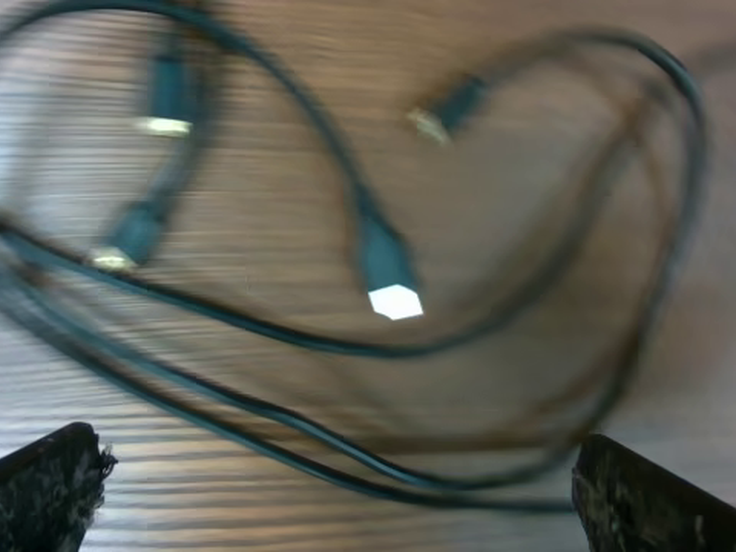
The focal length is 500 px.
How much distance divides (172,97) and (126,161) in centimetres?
3.0

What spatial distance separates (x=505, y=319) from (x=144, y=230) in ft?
0.507

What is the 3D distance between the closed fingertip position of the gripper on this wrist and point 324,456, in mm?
127

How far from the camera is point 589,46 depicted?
0.719 ft

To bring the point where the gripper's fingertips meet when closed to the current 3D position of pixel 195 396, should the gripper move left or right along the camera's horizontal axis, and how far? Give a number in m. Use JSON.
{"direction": "left", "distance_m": 0.064}

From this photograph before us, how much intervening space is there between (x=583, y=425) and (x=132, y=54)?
252mm

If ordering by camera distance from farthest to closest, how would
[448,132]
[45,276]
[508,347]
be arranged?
[508,347]
[448,132]
[45,276]

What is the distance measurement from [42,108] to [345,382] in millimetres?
155

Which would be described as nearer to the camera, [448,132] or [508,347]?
[448,132]

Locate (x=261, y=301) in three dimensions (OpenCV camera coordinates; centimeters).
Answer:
(-4.3, 1.0, 19.8)

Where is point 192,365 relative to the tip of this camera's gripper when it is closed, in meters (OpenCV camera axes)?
(-0.064, 0.002, 0.100)

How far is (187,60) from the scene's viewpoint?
0.180 metres

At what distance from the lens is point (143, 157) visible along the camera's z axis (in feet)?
0.593

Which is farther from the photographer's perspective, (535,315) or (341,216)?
(535,315)

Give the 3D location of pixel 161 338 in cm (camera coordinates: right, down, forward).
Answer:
(-8.1, 2.4, 19.0)

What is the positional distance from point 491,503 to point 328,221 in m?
0.154

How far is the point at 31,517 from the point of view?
0.239 ft

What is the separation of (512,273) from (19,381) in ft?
0.671

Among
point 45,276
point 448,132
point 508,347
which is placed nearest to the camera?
point 45,276

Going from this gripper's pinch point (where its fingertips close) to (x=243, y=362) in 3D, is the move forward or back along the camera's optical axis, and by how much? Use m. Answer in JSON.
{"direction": "forward", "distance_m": 0.105}

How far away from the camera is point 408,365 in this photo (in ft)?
0.713

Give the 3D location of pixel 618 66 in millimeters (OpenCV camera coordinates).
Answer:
(111, -93, 224)

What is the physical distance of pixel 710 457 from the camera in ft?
0.873

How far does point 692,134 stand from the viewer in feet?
0.779

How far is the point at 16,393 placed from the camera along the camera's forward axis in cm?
18.0

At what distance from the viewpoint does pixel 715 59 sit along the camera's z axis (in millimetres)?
235

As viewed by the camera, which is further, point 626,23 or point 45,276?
point 626,23
